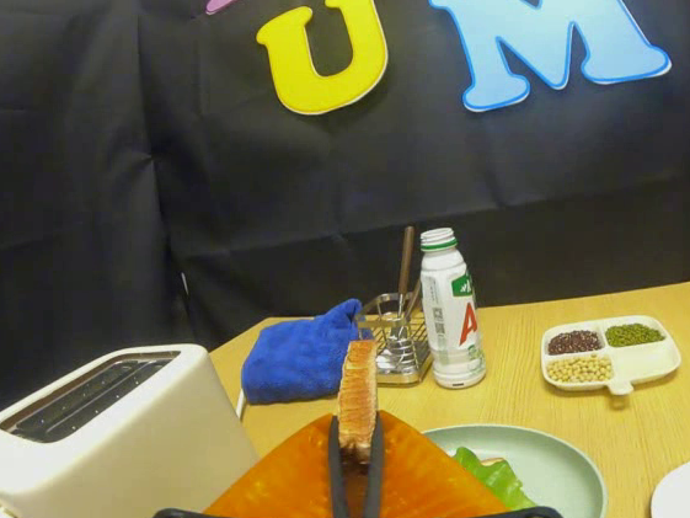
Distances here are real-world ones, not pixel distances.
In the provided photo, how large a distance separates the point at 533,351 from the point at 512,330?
0.083 meters

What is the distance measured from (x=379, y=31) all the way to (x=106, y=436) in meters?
0.774

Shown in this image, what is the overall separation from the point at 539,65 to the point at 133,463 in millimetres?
718

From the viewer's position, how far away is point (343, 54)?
2.241 ft

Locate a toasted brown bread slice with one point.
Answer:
(359, 398)

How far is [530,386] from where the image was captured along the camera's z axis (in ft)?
1.325

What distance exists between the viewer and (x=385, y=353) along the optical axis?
507mm

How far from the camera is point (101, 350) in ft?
2.722

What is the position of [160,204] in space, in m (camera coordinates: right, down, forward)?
(-0.514, -0.171, 1.032)

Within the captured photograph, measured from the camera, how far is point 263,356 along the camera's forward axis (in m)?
0.531

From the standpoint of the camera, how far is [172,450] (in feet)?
0.705

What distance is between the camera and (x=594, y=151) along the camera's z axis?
506 millimetres

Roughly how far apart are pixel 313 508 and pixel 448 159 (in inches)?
25.09

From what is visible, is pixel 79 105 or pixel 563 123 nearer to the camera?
pixel 563 123

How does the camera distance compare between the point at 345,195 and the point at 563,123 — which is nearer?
the point at 563,123

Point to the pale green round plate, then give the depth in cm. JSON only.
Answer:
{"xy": [563, 469], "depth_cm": 23.8}

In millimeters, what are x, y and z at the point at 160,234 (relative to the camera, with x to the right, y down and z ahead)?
(-510, -77, 1030)

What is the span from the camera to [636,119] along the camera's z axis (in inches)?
17.91

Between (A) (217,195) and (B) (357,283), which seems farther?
(A) (217,195)
